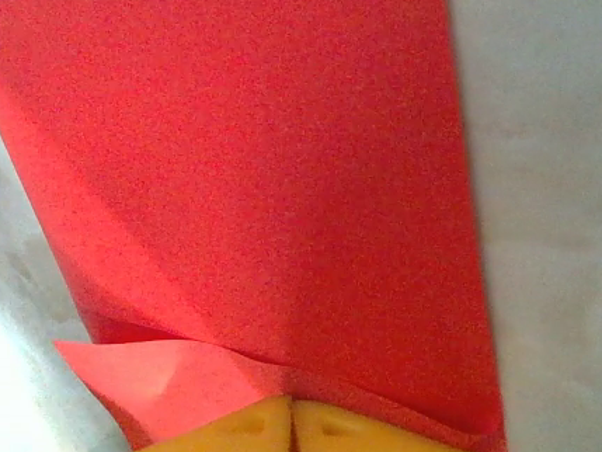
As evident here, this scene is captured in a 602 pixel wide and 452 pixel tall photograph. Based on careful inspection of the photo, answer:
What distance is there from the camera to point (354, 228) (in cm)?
6.8

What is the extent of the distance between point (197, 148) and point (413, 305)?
0.04 m

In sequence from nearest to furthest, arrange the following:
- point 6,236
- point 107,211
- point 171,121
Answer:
point 171,121 < point 107,211 < point 6,236

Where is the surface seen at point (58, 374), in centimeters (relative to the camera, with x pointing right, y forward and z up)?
(-7.5, 17.0, -4.5)

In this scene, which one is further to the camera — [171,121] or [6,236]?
[6,236]

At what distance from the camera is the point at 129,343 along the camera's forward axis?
0.12m

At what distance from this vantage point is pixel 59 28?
0.09 meters

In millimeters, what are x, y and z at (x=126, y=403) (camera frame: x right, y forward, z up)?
(-41, 130, -42)

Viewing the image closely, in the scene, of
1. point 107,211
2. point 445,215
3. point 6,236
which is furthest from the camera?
point 6,236

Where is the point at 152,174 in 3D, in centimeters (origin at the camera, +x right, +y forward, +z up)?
(-2.4, 9.0, 0.8)

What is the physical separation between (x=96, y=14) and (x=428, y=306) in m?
0.06

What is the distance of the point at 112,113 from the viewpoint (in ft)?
0.29

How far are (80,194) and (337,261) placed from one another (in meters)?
0.06

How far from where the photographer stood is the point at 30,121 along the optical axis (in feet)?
0.36

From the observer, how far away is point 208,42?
0.227ft

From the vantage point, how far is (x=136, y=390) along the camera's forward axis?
12.5 cm

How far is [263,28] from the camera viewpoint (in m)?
0.06

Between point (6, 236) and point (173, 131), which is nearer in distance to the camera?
point (173, 131)

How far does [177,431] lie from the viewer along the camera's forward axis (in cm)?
12.2
